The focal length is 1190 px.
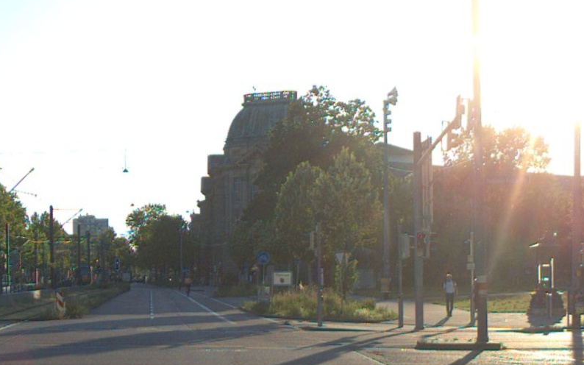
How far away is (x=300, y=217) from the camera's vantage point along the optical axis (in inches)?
2741

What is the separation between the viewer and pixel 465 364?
70.3 ft

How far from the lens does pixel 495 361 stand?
22309 mm

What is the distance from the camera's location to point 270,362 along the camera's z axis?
21758mm

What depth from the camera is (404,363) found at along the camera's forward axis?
21.7 metres

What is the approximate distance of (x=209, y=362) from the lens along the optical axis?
2176 cm

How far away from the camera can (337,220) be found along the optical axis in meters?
55.7
